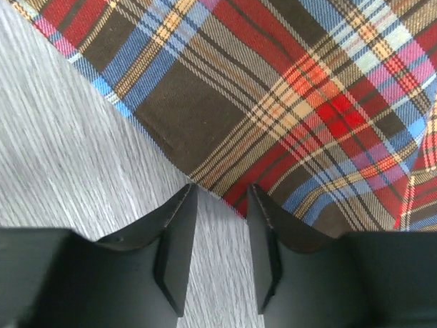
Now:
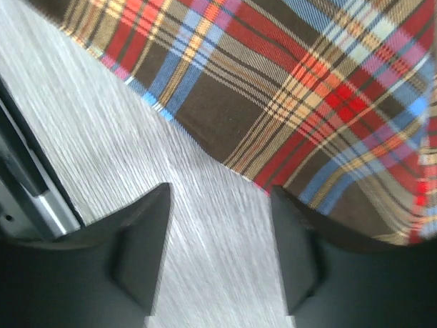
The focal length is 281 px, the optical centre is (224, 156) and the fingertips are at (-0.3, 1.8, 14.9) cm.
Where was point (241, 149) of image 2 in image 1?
[214, 159]
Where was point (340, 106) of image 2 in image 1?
[333, 120]
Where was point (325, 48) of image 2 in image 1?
[329, 52]
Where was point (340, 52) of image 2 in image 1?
[345, 58]
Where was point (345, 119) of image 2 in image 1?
[336, 134]
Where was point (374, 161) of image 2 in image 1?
[360, 183]
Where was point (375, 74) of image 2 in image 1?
[379, 87]
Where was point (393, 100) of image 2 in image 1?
[393, 118]
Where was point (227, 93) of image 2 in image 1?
[204, 91]
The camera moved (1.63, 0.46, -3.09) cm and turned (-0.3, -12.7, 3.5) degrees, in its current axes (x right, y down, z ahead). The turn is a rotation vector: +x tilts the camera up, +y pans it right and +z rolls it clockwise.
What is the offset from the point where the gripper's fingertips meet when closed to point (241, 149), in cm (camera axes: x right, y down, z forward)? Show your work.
Match in image 1: (214, 159)
Lens distortion: small
Corrected for the turn = (214, 159) rotated by (0.3, 12.7, -3.5) degrees = (277, 156)
Disparity in x = 277 − 241 = 36 px
Pixels from centre = 277 − 224 = 53 px
Depth = (focal length × move right − pixels from centre × move ahead) ÷ disparity = (281 × 1.63 − 53 × (-3.09)) ÷ 36 = (458.03 − (-163.77)) ÷ 36 = 621.8 ÷ 36 = 17.3 cm
Right of the camera = (x − centre x) × depth ÷ focal length = (241 − 224) × 17.3 ÷ 281 = 1.0 cm
Down from the camera = (y − centre y) × depth ÷ focal length = (149 − 156) × 17.3 ÷ 281 = -0.4 cm
From the fingertips = (right, down, depth) − fingertips = (1.0, -0.4, 17.3) − (-0.3, 1.8, 14.9) = (1.3, -2.2, 2.4) cm
Would the fingertips close on that exact spot? no
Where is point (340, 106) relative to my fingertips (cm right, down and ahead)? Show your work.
Match in image 1: (333, 120)
Lens distortion: small
Corrected for the turn = (333, 120) rotated by (0.3, 12.7, -3.5) degrees = (410, 105)
Disparity in x = 410 − 340 = 70 px
Pixels from centre = 410 − 224 = 186 px
Depth = (focal length × move right − pixels from centre × move ahead) ÷ disparity = (281 × 1.63 − 186 × (-3.09)) ÷ 70 = (458.03 − (-574.74)) ÷ 70 = 1032.77 ÷ 70 = 14.8 cm
Right of the camera = (x − centre x) × depth ÷ focal length = (340 − 224) × 14.8 ÷ 281 = 6.1 cm
Down from the camera = (y − centre y) × depth ÷ focal length = (106 − 156) × 14.8 ÷ 281 = -2.6 cm
From the fingertips = (right, down, depth) − fingertips = (6.1, -2.6, 14.8) − (-0.3, 1.8, 14.9) = (6.4, -4.4, -0.1) cm
Would the fingertips close on that exact spot? no
